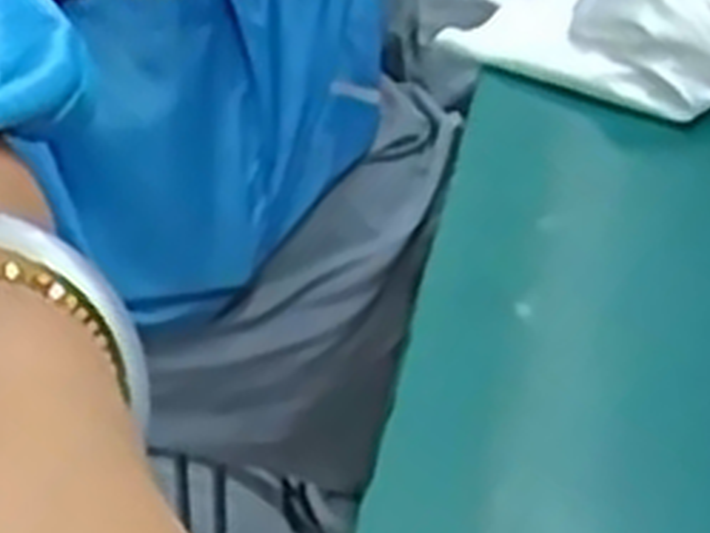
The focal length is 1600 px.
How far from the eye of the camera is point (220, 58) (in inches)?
29.34

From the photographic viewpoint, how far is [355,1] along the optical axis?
80.9cm

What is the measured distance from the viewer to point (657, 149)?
531mm

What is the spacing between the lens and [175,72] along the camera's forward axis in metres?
0.740

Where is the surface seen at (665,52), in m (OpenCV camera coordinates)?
(0.102, -0.070, 0.517)

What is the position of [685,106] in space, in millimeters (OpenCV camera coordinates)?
(109, -53, 522)

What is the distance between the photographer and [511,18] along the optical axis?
552 mm

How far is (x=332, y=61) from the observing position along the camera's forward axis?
2.613ft

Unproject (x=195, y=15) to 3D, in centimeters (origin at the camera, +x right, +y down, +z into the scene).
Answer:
(-7.2, -11.4, 72.8)

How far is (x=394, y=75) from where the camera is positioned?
82.3cm

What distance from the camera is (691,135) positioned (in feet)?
1.738

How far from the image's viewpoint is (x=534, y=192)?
49.8 cm
